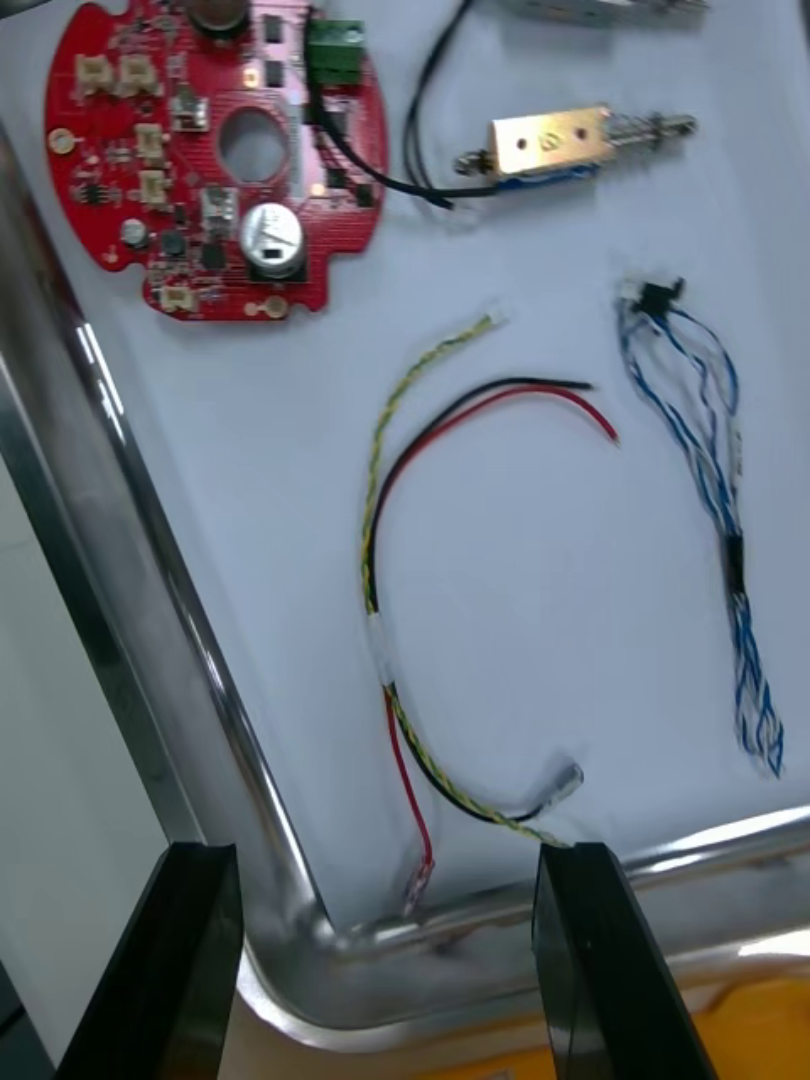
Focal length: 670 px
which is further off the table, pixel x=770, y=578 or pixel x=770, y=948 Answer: Pixel x=770, y=948
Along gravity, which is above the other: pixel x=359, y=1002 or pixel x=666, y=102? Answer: Pixel x=359, y=1002
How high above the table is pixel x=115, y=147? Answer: About 15 mm
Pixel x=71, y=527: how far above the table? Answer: About 29 mm
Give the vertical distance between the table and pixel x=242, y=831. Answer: About 17 mm
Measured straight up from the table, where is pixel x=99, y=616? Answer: About 31 mm
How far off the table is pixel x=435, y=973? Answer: About 17 mm
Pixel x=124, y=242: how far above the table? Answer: About 15 mm
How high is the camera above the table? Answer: About 199 mm
